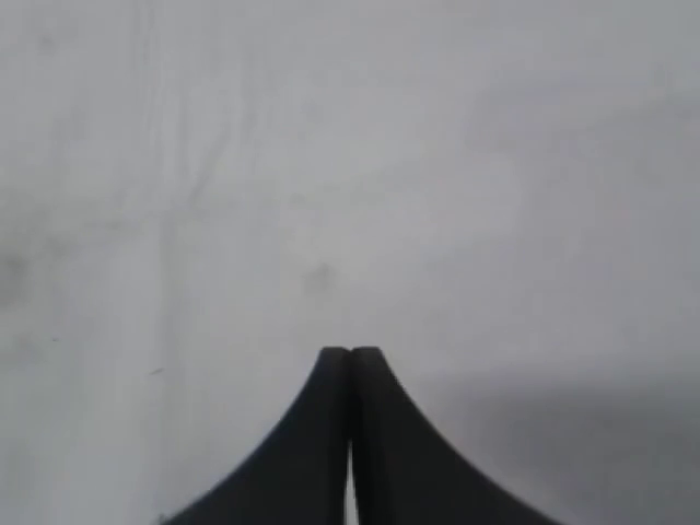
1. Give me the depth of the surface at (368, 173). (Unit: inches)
The camera is 9in from the surface at (368, 173).
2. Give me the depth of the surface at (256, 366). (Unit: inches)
The camera is 8in from the surface at (256, 366).
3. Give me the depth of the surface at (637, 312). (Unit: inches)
The camera is 8in from the surface at (637, 312).
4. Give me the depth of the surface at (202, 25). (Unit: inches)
The camera is 12in from the surface at (202, 25).
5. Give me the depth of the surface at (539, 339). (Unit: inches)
The camera is 8in from the surface at (539, 339).
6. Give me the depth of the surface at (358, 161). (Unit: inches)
The camera is 10in from the surface at (358, 161).
